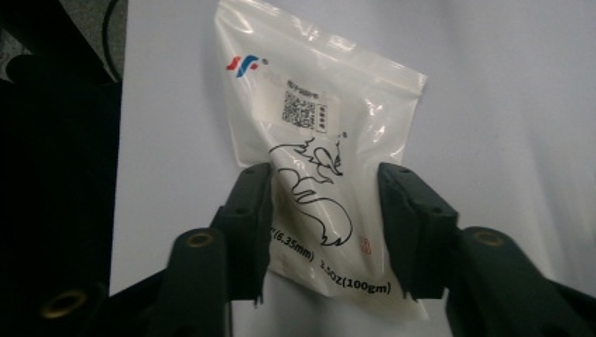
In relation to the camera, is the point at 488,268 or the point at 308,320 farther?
the point at 308,320

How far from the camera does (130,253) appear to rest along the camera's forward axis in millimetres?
107

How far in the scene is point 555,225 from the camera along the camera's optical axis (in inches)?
4.06

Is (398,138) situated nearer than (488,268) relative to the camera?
No

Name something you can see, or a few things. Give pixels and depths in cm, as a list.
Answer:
- bag (319,169): 8.7 cm

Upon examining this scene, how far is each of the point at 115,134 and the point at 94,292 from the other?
173 millimetres

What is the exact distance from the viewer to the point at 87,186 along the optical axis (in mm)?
181

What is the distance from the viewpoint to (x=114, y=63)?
0.855 metres

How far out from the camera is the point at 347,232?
8.4 cm

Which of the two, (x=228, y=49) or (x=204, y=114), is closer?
(x=228, y=49)

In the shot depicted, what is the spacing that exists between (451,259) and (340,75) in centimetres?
6.1

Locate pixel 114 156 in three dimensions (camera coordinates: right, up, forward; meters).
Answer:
(-0.115, 0.007, 0.190)

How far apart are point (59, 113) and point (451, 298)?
0.242 m

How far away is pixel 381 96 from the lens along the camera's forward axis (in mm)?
96

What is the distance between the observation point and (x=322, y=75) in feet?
0.313

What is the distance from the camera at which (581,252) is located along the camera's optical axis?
10.1cm

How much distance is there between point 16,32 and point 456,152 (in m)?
0.394

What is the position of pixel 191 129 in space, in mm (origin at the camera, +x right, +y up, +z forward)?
(-40, 15, 116)
